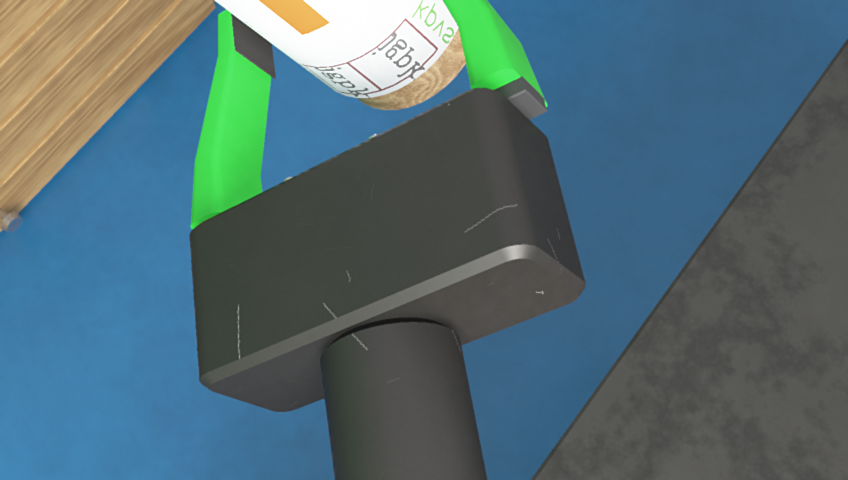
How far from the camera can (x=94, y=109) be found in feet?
4.455

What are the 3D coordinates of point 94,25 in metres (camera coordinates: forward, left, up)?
(1.247, 0.383, 0.249)

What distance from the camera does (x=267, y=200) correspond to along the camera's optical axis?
34.7cm

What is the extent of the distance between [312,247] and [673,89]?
1150 millimetres

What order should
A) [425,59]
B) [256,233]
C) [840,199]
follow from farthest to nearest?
[840,199] > [425,59] > [256,233]

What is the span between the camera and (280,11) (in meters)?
0.372

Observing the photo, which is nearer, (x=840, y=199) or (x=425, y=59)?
(x=425, y=59)

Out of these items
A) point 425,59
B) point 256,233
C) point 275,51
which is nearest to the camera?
point 256,233

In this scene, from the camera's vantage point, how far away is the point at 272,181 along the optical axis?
137.7 centimetres

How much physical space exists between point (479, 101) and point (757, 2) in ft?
4.056

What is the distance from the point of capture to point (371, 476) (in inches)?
11.55

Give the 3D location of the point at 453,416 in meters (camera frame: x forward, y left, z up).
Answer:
(0.304, -0.008, -0.050)

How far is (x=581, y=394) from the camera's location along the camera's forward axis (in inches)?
50.55

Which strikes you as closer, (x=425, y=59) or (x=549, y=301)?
(x=549, y=301)

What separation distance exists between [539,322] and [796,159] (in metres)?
0.656

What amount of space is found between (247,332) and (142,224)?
107.5cm

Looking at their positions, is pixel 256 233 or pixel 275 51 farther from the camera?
pixel 275 51

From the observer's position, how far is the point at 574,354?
4.262 ft

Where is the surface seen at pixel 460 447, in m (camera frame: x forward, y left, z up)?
(0.300, -0.010, -0.058)

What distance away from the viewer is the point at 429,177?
0.315 m

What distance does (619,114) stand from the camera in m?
1.395

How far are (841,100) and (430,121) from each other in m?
0.461

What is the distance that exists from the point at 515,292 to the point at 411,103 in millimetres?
146
